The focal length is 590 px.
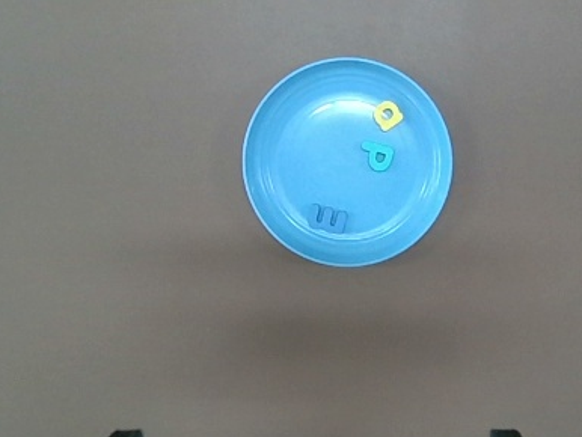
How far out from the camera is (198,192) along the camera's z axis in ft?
1.95

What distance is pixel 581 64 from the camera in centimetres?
53.0

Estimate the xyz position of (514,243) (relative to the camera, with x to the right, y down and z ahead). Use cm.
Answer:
(22.6, 2.5, 56.8)

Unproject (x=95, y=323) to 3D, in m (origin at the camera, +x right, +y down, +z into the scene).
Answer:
(-0.201, 0.109, 0.631)

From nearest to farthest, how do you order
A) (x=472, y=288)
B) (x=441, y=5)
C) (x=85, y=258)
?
(x=441, y=5) < (x=472, y=288) < (x=85, y=258)

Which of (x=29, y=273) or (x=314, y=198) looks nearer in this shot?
(x=314, y=198)

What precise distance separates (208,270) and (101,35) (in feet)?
0.81

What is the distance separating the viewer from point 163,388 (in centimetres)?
63.7

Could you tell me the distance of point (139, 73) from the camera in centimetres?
57.7

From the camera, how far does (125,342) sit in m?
0.63

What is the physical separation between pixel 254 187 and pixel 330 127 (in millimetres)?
93

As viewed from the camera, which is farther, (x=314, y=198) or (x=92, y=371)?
(x=92, y=371)

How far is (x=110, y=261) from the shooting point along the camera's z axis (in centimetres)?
61.6

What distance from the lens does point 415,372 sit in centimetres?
60.5

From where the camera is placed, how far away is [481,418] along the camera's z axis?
0.61 m

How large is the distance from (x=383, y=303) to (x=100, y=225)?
29.7cm

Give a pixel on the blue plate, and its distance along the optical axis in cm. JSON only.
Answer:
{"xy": [291, 155], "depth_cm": 56.7}

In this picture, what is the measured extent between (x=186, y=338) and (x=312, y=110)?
270mm
